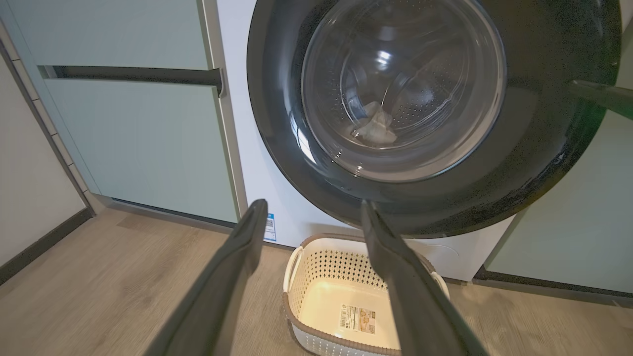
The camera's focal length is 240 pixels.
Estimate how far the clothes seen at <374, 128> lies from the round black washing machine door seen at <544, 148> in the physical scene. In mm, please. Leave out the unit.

255

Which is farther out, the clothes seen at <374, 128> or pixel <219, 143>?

pixel <219, 143>

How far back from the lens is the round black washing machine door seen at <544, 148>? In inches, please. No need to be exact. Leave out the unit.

13

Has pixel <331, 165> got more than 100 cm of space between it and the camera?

No

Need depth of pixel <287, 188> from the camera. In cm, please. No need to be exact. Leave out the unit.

57

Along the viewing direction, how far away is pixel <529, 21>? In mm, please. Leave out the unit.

283

